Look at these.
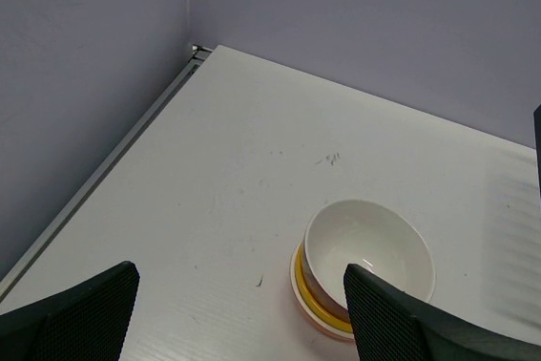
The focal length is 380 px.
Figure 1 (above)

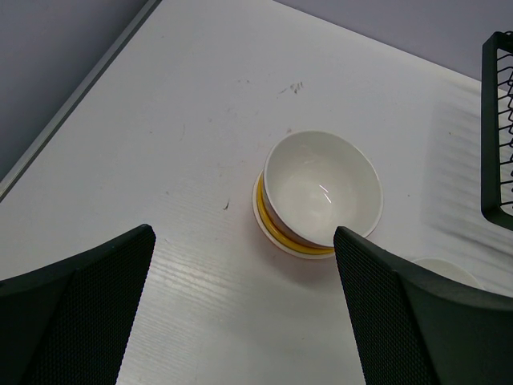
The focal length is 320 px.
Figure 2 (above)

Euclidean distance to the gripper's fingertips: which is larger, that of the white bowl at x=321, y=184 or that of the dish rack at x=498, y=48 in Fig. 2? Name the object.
dish rack
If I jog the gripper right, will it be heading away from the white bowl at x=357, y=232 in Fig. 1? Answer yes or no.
no
